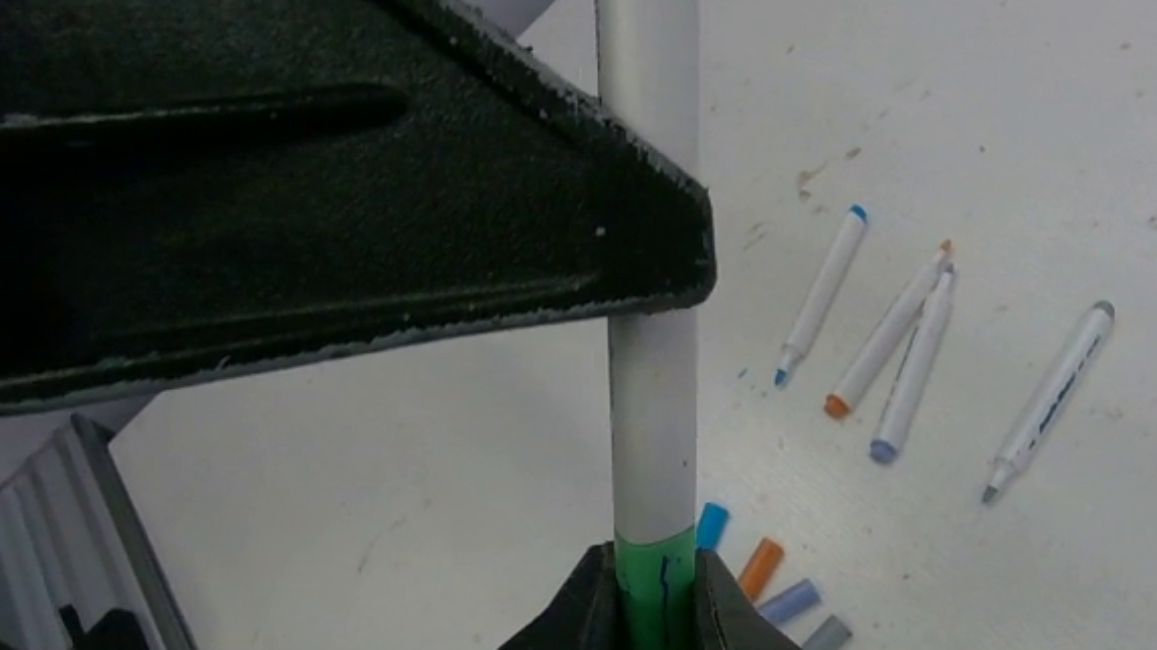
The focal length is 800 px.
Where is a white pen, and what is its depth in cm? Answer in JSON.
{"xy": [1038, 416], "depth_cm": 35.9}
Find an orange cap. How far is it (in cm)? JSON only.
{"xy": [764, 562], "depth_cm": 38.0}
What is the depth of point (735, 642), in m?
0.097
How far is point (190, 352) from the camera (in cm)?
7.4
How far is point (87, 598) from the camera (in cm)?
53.3
